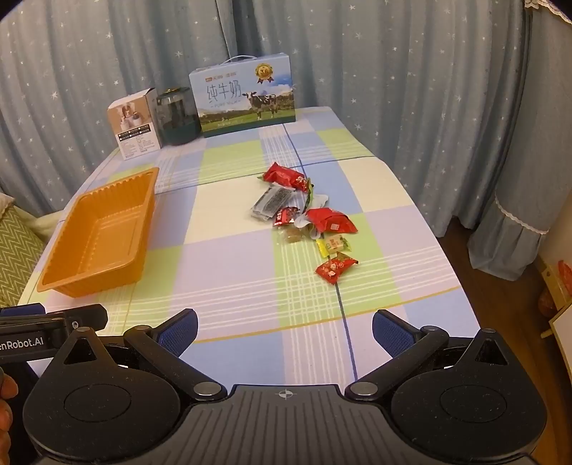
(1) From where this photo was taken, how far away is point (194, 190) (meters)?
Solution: Its depth is about 0.523 meters.
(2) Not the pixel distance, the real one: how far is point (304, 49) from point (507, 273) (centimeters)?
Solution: My estimate is 145.7 centimeters.
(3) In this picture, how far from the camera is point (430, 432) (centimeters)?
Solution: I'd estimate 3.8 centimeters.
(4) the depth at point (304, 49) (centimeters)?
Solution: 72.5 centimeters or so.
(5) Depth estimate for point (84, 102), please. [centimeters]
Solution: Somewhere near 70.6 centimeters.
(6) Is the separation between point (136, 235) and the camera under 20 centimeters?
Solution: No
